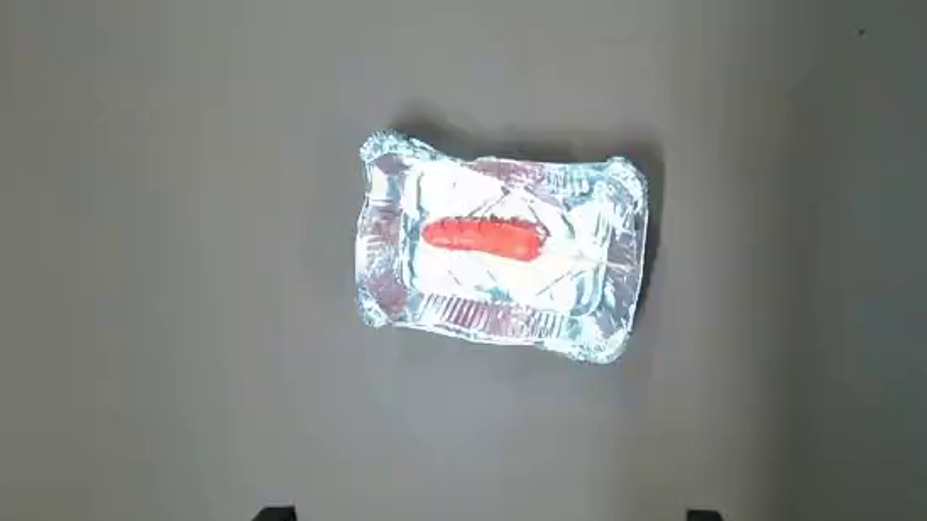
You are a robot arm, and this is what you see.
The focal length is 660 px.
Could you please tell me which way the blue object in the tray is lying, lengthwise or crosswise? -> It's red, and lies lengthwise.
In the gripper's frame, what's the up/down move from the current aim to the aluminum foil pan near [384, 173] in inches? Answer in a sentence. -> In the wrist camera image, the vertical offset of the aluminum foil pan near [384, 173] from the gripper's pointing line is 4.3 inches up.
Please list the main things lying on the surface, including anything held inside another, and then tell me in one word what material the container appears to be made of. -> Foil
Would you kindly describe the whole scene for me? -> A shiny, crinkled foil container sits on a plain grey surface, with an elongated item resting inside it. The surface around it is mostly empty, and two dark tips, likely from the gripper, show at the bottom edge of the photo.
